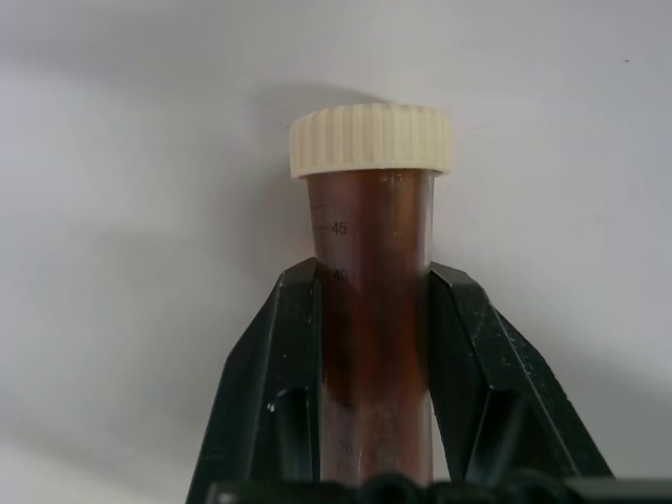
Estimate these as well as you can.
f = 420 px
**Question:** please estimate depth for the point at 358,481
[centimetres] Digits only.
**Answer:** 7.6

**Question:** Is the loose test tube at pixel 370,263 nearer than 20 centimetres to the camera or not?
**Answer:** yes

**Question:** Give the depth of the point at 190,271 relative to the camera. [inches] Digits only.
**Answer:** 4.3

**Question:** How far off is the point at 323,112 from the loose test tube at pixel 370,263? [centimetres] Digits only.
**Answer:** 2.9

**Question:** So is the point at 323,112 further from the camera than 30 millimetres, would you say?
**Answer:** yes

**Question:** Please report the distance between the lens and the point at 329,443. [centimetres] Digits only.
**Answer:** 8.9

